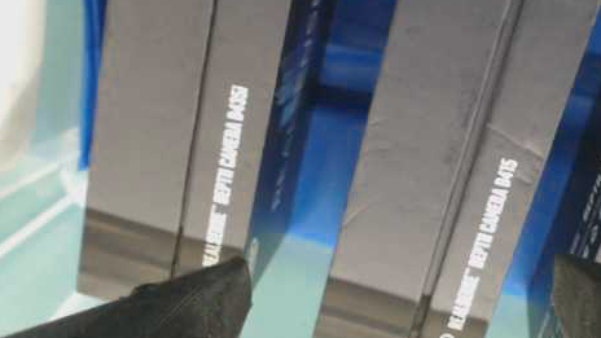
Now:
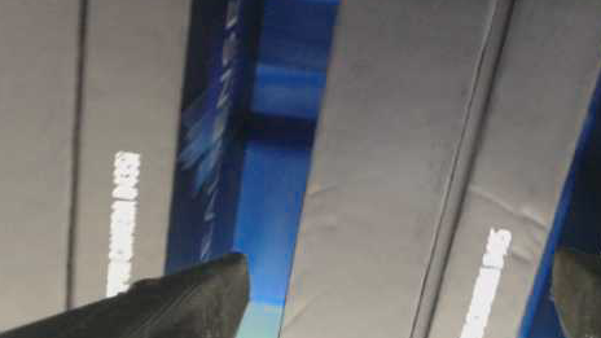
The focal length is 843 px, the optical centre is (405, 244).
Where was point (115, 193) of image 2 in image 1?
[229, 115]
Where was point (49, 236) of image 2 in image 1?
[176, 146]
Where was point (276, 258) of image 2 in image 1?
[330, 203]
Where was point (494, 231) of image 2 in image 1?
[504, 160]
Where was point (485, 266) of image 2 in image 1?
[496, 186]
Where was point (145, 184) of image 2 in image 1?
[250, 111]
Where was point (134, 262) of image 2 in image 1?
[236, 170]
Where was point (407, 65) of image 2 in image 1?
[447, 30]
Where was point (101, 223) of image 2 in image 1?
[215, 138]
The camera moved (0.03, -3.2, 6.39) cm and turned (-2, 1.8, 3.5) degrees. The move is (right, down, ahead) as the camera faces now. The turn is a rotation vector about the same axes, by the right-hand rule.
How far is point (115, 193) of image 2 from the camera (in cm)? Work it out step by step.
Same point in image 1: (229, 115)
Lens distortion: small
With the camera's turn undone = (229, 115) rotated by (2, -1.8, -3.5) degrees = (192, 96)
Disparity in y = 96 - 193 = -97 px
Pixels from centre = 96 - 244 = -148 px
Depth = (focal length · move down - pixels from centre · move ahead) / disparity = (843 · (-3.2) - (-148) · 6.39) / (-97) = (-2697.6 - (-945.72)) / (-97) = -1751.88 / (-97) = 18.1 cm
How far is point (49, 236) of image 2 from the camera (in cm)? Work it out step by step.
Same point in image 1: (176, 146)
Lens distortion: small
With the camera's turn undone = (176, 146) rotated by (2, -1.8, -3.5) degrees = (140, 130)
Disparity in y = 130 - 236 = -106 px
Pixels from centre = 130 - 244 = -114 px
Depth = (focal length · move down - pixels from centre · move ahead) / disparity = (843 · (-3.2) - (-114) · 6.39) / (-106) = (-2697.6 - (-728.46)) / (-106) = -1969.14 / (-106) = 18.6 cm
